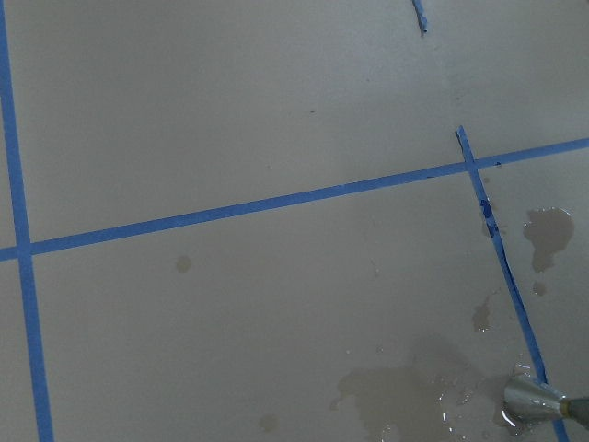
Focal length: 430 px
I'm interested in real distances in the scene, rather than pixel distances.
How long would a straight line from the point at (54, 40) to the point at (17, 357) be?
approximately 10.7 in

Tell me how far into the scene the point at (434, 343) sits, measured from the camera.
approximately 14.7 in

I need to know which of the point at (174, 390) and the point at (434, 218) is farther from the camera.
the point at (434, 218)

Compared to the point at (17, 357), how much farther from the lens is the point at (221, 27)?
approximately 3.6 in

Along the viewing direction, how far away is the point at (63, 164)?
approximately 14.1 in

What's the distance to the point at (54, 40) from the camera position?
approximately 15.0 in

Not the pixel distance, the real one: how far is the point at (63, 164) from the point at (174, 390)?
approximately 8.2 in

